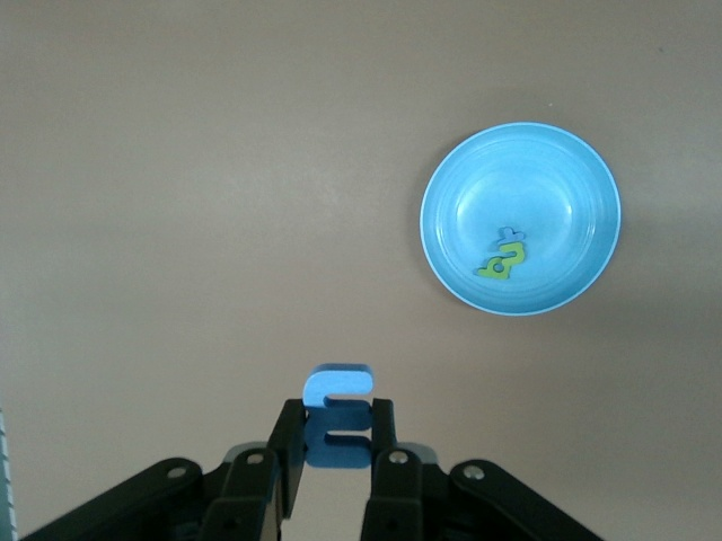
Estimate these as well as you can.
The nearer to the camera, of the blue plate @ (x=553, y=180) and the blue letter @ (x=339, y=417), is the blue letter.
